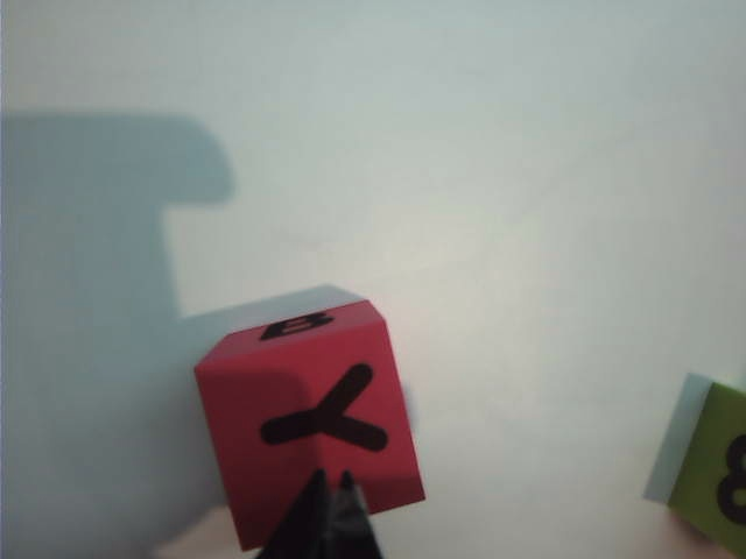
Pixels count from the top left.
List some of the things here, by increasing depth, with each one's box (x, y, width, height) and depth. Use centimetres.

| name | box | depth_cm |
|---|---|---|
| red cube | [196, 300, 228, 250] | 13.6 |
| green cube | [668, 383, 78, 174] | 18.9 |

